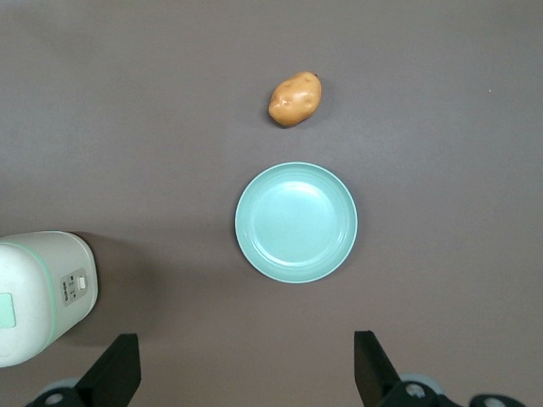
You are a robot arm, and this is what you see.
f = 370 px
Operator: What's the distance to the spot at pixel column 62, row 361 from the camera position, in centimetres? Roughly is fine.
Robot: Approx. 64 cm.
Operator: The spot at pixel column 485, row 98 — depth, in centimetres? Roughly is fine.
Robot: Approx. 59 cm.
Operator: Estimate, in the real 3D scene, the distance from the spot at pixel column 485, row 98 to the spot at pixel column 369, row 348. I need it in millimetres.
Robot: Approx. 610 mm.
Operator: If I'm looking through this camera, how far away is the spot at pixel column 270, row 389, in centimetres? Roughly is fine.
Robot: Approx. 63 cm.
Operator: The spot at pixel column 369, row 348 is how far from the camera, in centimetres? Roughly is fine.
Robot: Approx. 12 cm.
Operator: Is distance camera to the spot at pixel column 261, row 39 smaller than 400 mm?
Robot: Nope.
